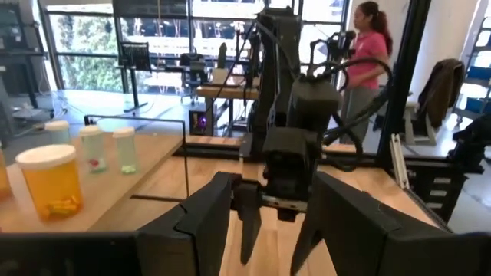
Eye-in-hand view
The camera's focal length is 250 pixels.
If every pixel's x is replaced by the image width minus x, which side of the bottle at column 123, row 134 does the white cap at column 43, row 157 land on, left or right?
Right.

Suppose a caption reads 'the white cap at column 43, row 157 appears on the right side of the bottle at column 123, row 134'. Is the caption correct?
No.

